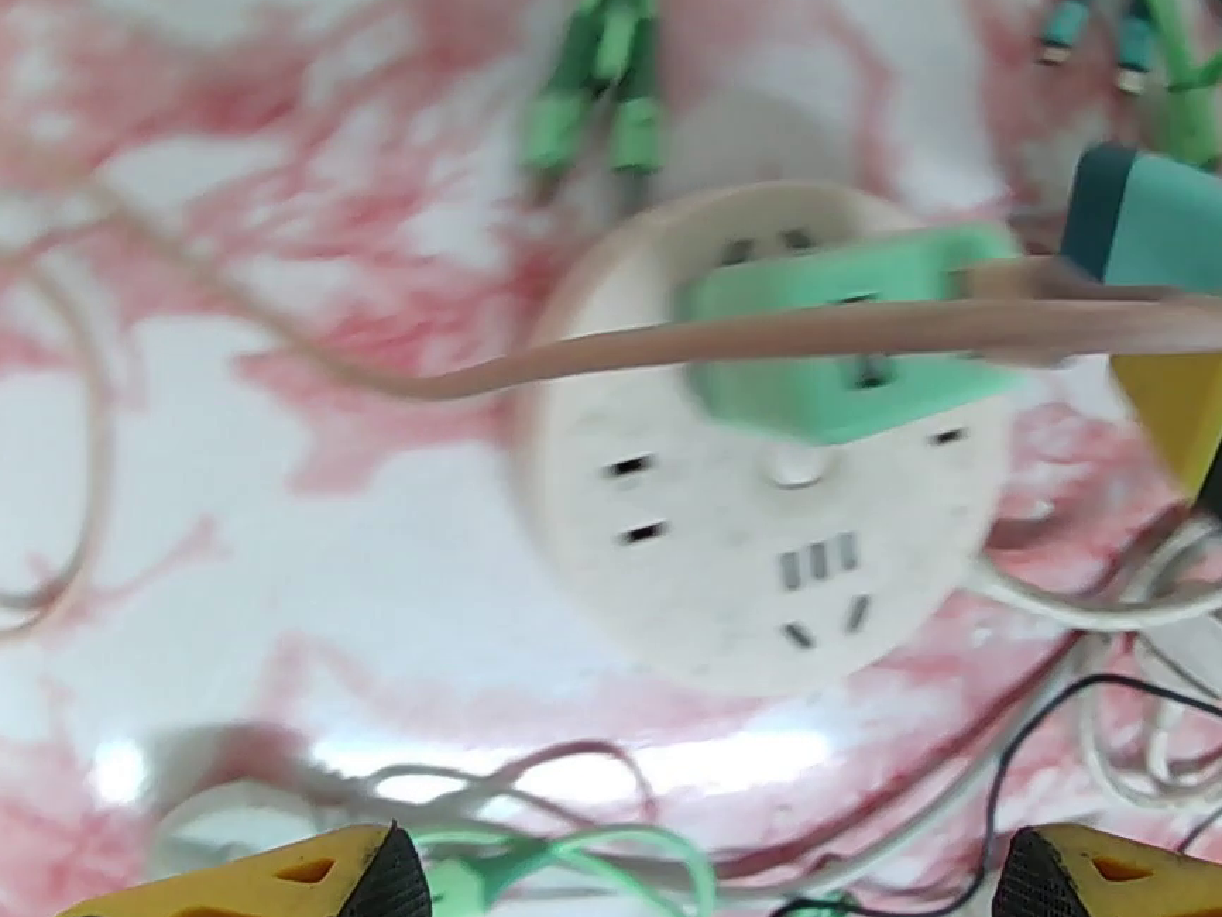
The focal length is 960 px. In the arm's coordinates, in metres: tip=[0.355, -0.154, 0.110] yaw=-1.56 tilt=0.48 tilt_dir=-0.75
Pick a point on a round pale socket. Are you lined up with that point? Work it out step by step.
Round pale socket: pixel (734, 531)
Going straight down, the gripper lands at: (483, 567)
Offset right in the image ≈ 0.042 m
Offset up in the image ≈ 0.012 m
Image right, in the arm's axes = (cos(yaw), sin(yaw)) = (cos(-1.56), sin(-1.56)) = (0.011, -1.000)
Image up, in the arm's axes = (-sin(yaw), cos(yaw)) = (1.000, 0.011)
Move = offset right × image right + offset up × image up = 0.042 × (0.011, -1.000) + 0.012 × (1.000, 0.011) = (0.012, -0.042) m
Goal = tip + move = (0.355, -0.154) + (0.012, -0.042) = (0.367, -0.196) m
Length of the move = √(0.012² + (-0.042)²) = 0.044 m
Lined up (within 0.02 m)? 0.044 ≥ 0.02, so no
